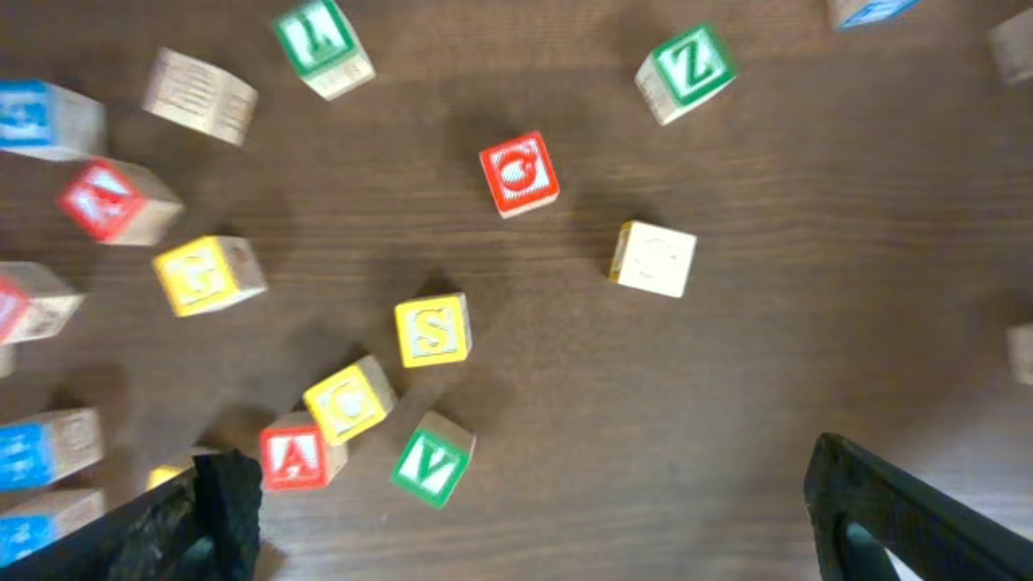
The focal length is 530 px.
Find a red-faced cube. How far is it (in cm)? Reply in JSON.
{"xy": [514, 162], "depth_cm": 24.2}
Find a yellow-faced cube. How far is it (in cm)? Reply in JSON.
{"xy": [436, 338], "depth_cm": 25.0}
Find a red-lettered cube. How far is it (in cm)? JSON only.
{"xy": [302, 462], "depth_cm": 25.3}
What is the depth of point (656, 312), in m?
0.277
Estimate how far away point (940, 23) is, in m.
0.266
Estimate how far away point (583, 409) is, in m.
0.281
